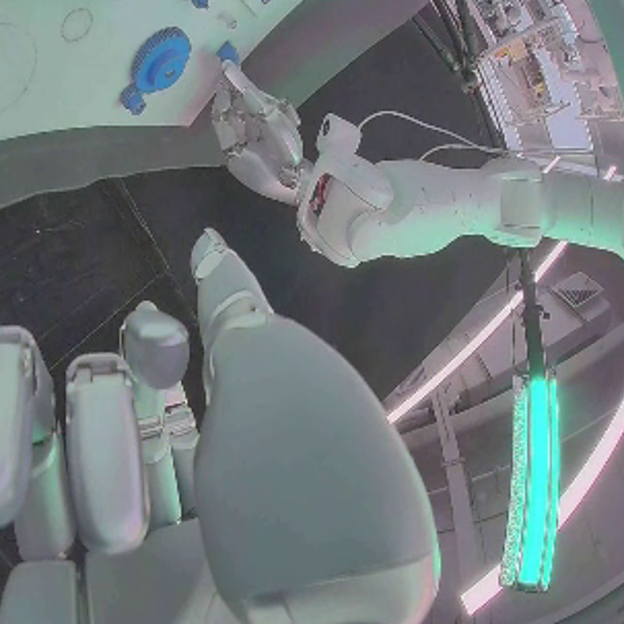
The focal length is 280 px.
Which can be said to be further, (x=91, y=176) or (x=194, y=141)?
(x=194, y=141)

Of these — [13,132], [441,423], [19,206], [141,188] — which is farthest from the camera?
[441,423]

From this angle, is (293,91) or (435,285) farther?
(435,285)

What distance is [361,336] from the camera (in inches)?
52.37

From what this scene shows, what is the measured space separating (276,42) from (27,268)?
32.83 inches

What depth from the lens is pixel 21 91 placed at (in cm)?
10.7

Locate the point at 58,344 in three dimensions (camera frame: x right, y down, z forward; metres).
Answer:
(-0.769, 0.064, 0.610)

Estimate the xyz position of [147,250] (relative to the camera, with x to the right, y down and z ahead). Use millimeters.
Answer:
(-626, -210, 946)

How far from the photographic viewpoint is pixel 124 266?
0.859 m

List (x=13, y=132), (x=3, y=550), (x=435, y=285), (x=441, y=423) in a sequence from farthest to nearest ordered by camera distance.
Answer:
1. (x=441, y=423)
2. (x=435, y=285)
3. (x=3, y=550)
4. (x=13, y=132)

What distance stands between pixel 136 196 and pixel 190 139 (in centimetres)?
62.3

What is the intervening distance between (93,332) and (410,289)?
132.9 centimetres

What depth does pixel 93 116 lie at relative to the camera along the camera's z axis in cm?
20.0

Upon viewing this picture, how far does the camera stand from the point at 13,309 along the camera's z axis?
0.478m

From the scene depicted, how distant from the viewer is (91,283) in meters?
0.735

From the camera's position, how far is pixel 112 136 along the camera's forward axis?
269 mm

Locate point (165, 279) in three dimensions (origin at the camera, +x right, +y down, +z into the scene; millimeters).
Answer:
(-579, -118, 1011)

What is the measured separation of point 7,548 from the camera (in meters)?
0.263

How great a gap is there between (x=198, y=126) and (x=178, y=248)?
0.650 metres

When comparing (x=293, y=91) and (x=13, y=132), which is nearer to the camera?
(x=13, y=132)

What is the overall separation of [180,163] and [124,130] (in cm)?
22.5

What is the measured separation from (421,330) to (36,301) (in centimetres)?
161.3

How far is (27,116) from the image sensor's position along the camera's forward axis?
5.01 inches
